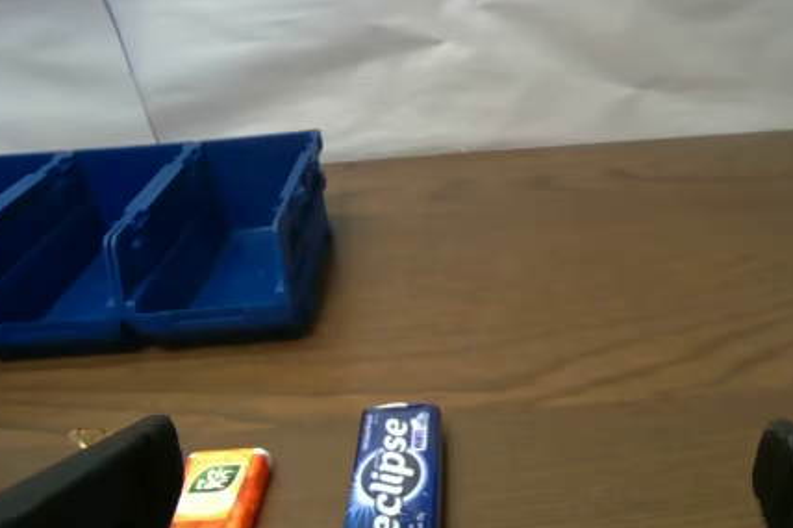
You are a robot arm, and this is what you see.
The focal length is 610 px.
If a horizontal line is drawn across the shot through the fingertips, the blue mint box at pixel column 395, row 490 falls below it.
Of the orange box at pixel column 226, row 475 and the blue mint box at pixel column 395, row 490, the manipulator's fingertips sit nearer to the blue mint box.
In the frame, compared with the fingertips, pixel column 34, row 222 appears higher.
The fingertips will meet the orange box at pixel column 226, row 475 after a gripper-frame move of 11.5 cm to the left, 15.4 cm down and 11.5 cm forward.
